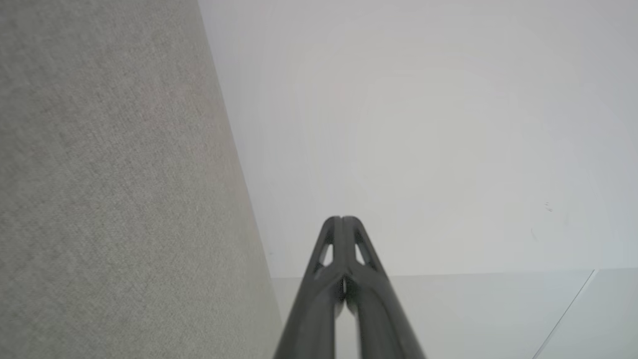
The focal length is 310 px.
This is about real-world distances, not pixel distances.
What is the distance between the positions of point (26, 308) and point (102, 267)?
0.04m

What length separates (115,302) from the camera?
0.18 m

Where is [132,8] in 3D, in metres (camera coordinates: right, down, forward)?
(-0.120, -0.110, 0.199)

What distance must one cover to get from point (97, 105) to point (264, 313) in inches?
14.61

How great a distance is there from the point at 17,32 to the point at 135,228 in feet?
0.37

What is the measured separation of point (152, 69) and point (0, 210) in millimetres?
128

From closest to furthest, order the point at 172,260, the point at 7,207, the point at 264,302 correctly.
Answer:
the point at 7,207 → the point at 172,260 → the point at 264,302

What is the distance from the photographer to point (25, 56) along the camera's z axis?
0.14 m

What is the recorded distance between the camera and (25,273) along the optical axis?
0.435 ft

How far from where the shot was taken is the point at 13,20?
129mm

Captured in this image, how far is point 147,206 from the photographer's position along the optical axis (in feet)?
0.67

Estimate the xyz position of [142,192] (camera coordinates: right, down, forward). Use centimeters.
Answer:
(-11.3, 0.9, 20.2)

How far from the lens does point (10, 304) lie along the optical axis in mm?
126

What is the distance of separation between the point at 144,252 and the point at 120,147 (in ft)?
0.22

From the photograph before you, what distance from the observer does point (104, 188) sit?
0.17 m

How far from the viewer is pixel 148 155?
20.9 centimetres

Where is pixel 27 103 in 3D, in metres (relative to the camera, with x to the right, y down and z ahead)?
(-0.127, -0.033, 0.136)

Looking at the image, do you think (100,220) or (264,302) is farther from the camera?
(264,302)

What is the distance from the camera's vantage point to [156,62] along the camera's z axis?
22.0 centimetres

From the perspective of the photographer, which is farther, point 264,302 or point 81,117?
point 264,302

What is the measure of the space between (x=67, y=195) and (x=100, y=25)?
0.318 feet

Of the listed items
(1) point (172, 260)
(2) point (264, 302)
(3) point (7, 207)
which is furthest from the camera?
(2) point (264, 302)

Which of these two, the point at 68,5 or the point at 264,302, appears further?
the point at 264,302
